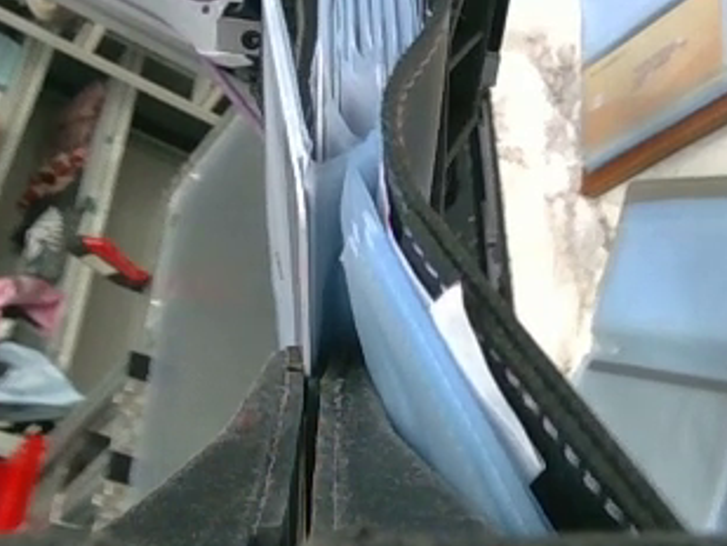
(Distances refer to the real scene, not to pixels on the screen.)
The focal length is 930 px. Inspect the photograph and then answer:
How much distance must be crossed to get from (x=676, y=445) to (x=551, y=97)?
0.246 metres

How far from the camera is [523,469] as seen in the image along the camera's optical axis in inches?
3.43

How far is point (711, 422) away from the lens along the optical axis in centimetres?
34.2

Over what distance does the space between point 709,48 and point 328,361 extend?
349 mm

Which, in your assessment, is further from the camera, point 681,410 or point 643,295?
point 643,295

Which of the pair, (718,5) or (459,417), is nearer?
(459,417)

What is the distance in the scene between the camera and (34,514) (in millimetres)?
1080

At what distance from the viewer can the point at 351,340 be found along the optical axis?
0.124m

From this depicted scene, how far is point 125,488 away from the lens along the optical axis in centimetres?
90.5

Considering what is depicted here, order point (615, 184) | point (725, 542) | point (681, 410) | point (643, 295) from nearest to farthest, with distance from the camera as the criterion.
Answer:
point (725, 542) < point (681, 410) < point (643, 295) < point (615, 184)

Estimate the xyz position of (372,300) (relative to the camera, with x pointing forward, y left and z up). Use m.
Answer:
(0.109, -0.001, -0.003)

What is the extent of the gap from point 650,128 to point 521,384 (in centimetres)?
37.0

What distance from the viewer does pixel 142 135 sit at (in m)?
3.157

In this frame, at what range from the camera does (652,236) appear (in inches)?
16.00

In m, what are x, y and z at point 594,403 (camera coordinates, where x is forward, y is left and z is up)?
(0.398, -0.099, -0.056)

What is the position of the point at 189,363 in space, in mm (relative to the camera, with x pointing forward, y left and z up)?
(895, 168, -87)

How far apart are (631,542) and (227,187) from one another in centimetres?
98.2

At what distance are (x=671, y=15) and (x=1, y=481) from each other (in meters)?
0.973

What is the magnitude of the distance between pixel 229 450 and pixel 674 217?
33.7 cm

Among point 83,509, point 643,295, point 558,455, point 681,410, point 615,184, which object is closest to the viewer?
point 558,455

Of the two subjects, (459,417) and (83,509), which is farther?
(83,509)

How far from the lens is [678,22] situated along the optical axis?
439 mm

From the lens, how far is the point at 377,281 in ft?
0.354
